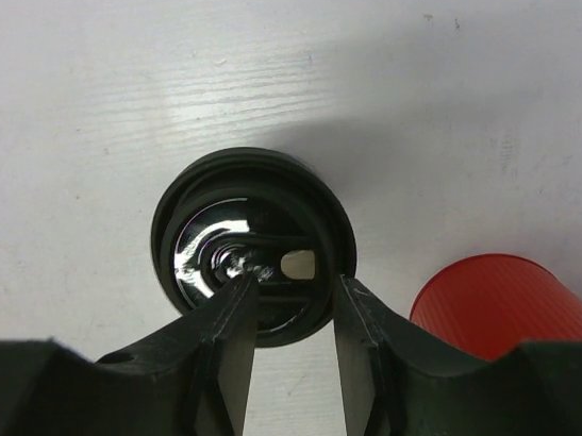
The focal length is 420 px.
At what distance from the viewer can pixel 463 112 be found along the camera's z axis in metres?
0.242

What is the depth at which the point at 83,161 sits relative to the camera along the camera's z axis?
0.899 ft

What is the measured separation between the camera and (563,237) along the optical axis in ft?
0.850

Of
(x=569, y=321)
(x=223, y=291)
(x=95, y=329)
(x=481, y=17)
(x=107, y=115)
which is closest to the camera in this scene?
(x=223, y=291)

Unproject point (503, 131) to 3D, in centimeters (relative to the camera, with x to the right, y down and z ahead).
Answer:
(12.6, -5.1, 24.4)

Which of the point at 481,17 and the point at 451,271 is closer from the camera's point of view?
the point at 481,17

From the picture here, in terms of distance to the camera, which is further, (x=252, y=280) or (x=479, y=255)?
(x=479, y=255)

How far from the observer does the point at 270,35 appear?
24.0 cm

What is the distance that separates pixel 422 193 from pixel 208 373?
208 mm

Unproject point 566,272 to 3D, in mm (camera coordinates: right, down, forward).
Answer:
(177, 35, 265)

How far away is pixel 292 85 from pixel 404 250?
0.126 metres

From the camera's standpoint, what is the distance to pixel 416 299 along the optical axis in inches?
10.94

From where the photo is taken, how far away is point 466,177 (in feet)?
0.832

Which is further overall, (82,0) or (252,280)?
(82,0)

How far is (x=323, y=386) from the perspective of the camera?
1.011 feet

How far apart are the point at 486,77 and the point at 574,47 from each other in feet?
0.159

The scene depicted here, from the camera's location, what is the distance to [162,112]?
0.851 feet

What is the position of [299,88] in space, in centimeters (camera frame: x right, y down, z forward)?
(0.5, -7.7, 24.8)

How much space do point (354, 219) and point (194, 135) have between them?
4.51 inches

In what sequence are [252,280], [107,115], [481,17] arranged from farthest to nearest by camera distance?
1. [107,115]
2. [481,17]
3. [252,280]

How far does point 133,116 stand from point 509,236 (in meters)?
0.249

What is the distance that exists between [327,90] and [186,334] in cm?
19.4

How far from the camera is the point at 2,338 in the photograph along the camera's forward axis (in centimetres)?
32.3
